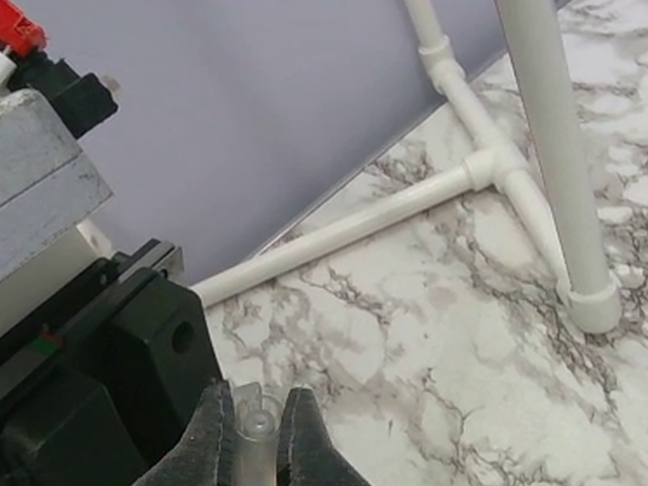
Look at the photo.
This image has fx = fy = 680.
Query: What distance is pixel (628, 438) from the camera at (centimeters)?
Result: 43 centimeters or so.
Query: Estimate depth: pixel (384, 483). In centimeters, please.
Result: Around 48 centimeters.
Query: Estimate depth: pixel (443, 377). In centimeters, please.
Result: 52 centimeters or so.
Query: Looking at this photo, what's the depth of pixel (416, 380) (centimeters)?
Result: That's 53 centimeters.
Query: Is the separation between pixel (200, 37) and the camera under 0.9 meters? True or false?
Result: True.
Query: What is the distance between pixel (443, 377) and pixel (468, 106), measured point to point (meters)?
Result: I get 0.30 meters.
